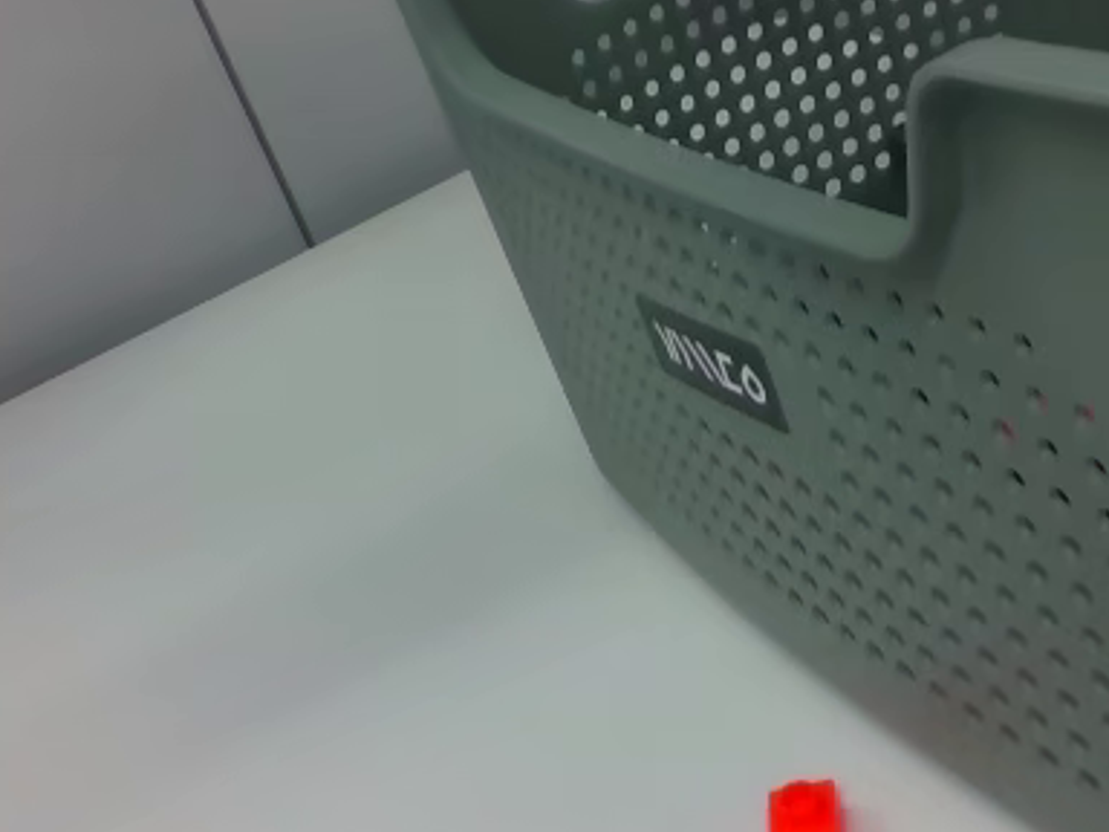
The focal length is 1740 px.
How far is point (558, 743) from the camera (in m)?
0.450
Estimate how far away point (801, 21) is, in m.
0.551
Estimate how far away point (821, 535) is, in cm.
37.4
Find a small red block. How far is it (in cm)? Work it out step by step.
Location: (810, 821)
Opposite edges: (768, 827), (843, 820)
Span in pixels = sqrt((843 - 768)^2 + (827 - 820)^2) = 75 px
Physical span ≈ 1.7 cm
Depth = focal length * physical span / span in pixels = 1740 * 1.7 / 75 = 39.4 cm
